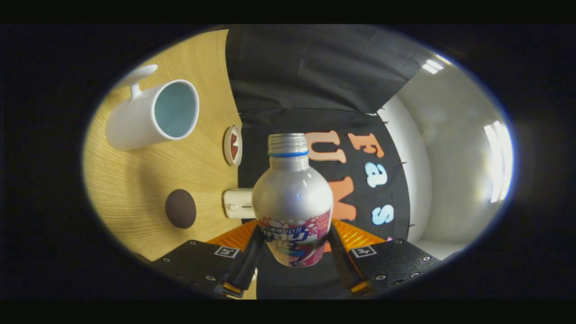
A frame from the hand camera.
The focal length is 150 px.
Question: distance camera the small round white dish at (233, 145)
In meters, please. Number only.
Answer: 0.591

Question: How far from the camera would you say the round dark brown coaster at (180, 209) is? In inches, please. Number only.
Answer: 8.8

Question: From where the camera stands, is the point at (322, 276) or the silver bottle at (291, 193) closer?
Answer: silver bottle at (291, 193)

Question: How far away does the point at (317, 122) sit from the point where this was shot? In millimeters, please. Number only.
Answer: 966

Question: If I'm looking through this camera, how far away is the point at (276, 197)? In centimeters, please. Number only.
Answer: 9.5

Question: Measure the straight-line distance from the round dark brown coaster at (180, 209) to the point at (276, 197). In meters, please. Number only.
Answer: 0.260

